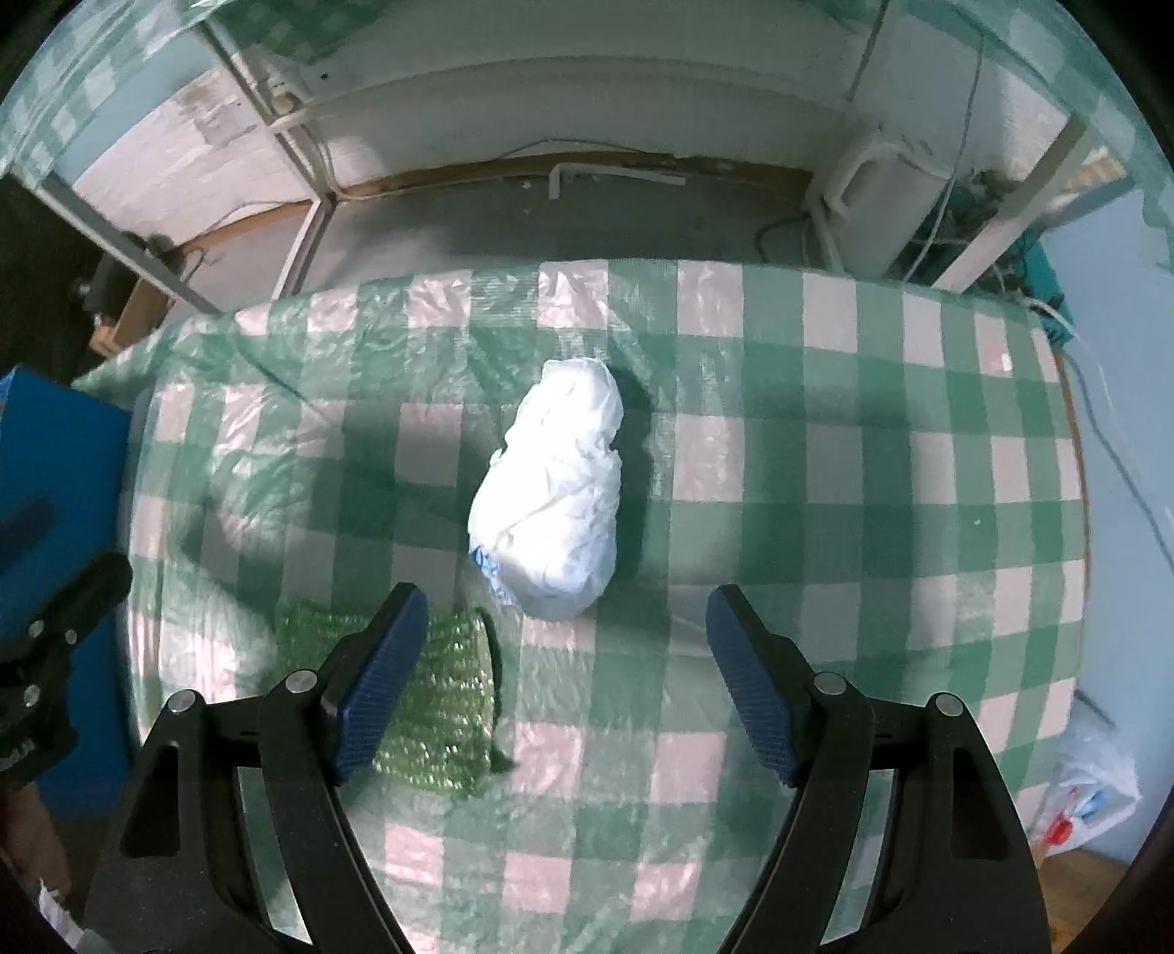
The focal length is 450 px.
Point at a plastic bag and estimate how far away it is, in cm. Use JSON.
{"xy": [548, 494], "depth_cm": 14.1}
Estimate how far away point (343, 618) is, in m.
0.172
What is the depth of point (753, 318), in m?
0.176
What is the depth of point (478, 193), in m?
0.652
